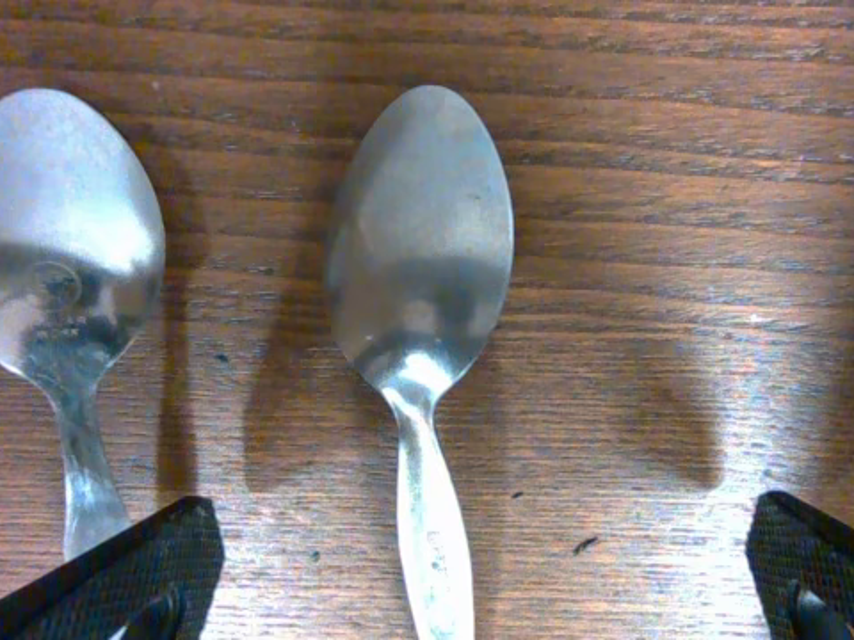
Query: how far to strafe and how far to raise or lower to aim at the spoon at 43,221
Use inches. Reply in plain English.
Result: 2.4 in left and 2.0 in up to line up with the spoon at 43,221.
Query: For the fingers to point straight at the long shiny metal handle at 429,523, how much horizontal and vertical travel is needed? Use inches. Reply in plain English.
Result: Just 0.3 in left and 0.0 in up.
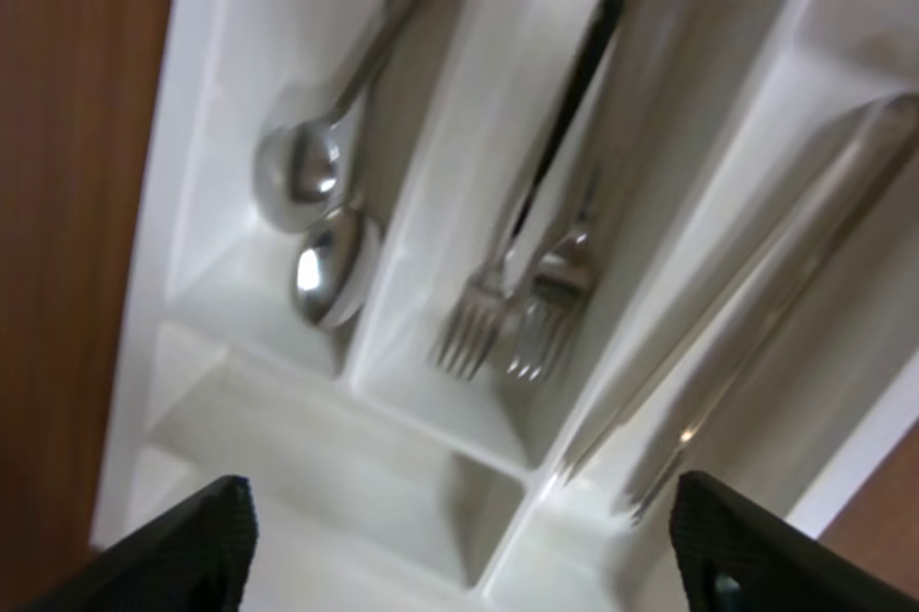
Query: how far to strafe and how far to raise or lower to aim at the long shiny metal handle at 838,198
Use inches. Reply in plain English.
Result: 6.2 in right and 0.5 in up to line up with the long shiny metal handle at 838,198.
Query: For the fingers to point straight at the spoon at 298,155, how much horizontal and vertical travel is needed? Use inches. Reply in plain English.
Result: Just 3.3 in left and 0.8 in up.
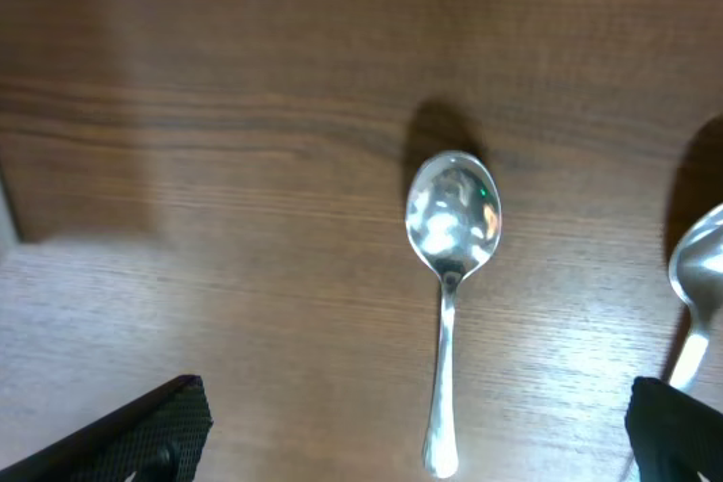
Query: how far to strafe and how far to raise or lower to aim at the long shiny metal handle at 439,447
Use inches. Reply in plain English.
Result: 0.6 in right and 5.6 in down to line up with the long shiny metal handle at 439,447.
